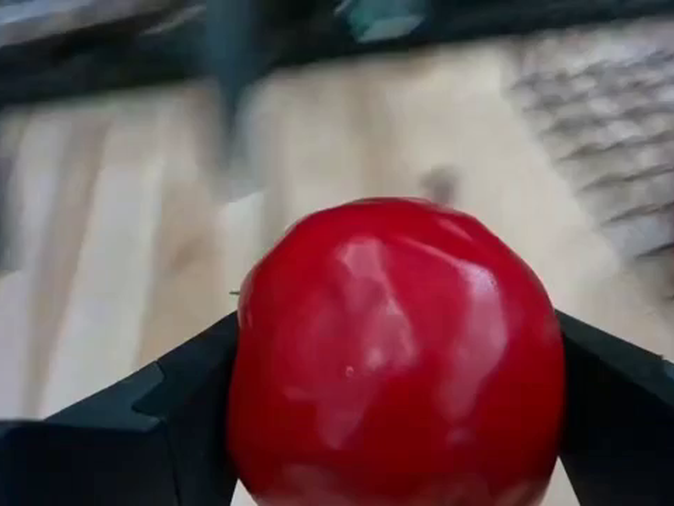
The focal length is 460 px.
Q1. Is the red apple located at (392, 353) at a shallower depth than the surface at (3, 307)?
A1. yes

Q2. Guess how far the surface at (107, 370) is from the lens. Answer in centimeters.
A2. 23.6 cm

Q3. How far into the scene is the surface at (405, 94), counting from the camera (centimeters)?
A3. 35.2 cm

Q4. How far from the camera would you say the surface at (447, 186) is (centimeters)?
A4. 29.1 cm

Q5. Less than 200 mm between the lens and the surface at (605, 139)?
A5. no

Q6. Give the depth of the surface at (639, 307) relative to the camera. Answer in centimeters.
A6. 22.8 cm

